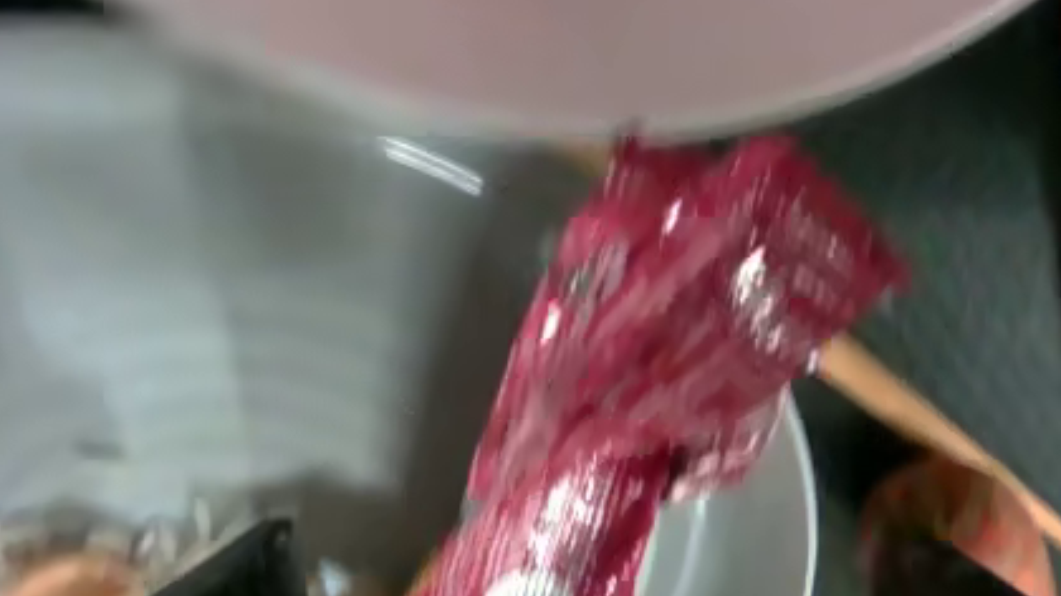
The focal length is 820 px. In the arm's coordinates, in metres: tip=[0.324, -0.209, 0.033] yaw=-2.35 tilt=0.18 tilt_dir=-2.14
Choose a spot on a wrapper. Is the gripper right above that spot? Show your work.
Wrapper: pixel (653, 420)
Going straight down, the gripper lands at: (582, 559)
Gap right in the picture: about 0.007 m
Gap up in the picture: about 0.020 m
Picture right, in the arm's axes = (cos(yaw), sin(yaw)) = (cos(-2.35), sin(-2.35)) = (-0.703, -0.711)
Picture up, in the arm's axes = (-sin(yaw), cos(yaw)) = (0.711, -0.703)
Move = gap right * picture right + gap up * picture up = 0.007 * (-0.703, -0.711) + 0.020 * (0.711, -0.703) = (0.009, -0.019) m
New position = tip + move = (0.324, -0.209) + (0.009, -0.019) = (0.333, -0.228) m
Length of the move = sqrt(0.009^2 + (-0.019)^2) = 0.021 m
Lined up (within 0.02 m)? 0.021 >= 0.02, so no
